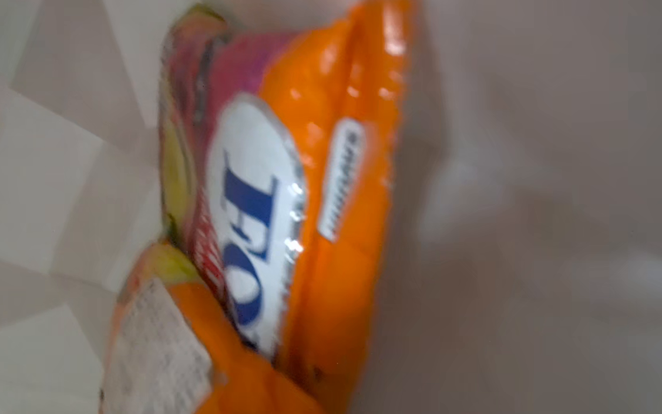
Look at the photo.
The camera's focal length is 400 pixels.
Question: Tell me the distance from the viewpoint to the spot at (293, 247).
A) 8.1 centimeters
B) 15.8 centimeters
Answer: A

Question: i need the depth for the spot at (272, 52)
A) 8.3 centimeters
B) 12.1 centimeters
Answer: A

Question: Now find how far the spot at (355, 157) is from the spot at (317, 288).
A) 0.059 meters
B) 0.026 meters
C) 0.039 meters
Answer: B

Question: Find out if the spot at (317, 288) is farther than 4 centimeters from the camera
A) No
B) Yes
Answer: B

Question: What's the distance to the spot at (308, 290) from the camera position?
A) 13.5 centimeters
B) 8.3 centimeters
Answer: B

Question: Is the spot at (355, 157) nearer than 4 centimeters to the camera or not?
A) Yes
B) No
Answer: B

